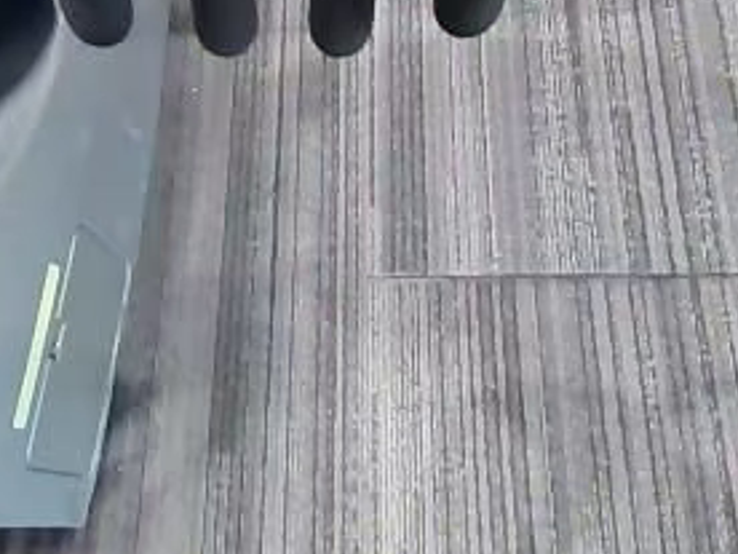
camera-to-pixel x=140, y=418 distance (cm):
55.9
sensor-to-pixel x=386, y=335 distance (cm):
55.7
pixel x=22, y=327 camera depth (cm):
42.1
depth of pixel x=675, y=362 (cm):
53.5
